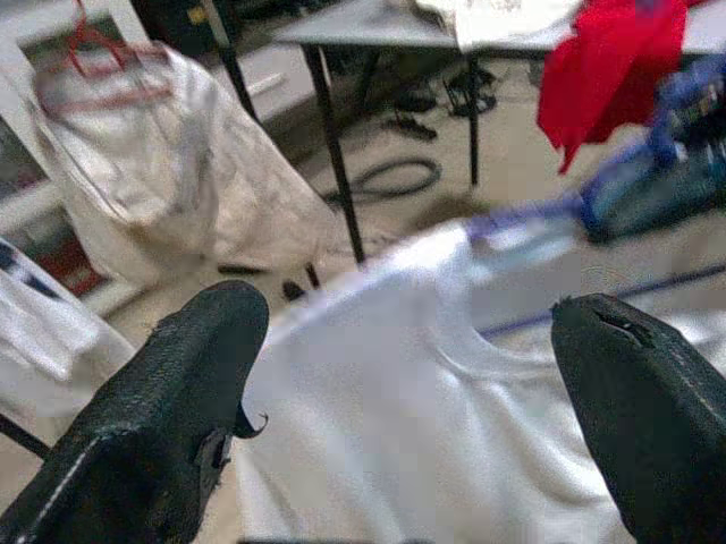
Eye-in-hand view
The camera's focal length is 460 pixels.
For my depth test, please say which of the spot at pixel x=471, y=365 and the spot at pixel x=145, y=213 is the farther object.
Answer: The spot at pixel x=145, y=213 is deeper.
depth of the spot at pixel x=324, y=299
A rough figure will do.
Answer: I'd say 18 cm.
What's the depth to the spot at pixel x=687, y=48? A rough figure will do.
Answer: The camera is 53 cm from the spot at pixel x=687, y=48.
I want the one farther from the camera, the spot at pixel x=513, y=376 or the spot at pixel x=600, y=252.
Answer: The spot at pixel x=513, y=376 lies farther out.
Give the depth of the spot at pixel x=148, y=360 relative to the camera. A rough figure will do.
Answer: 7 cm or so.
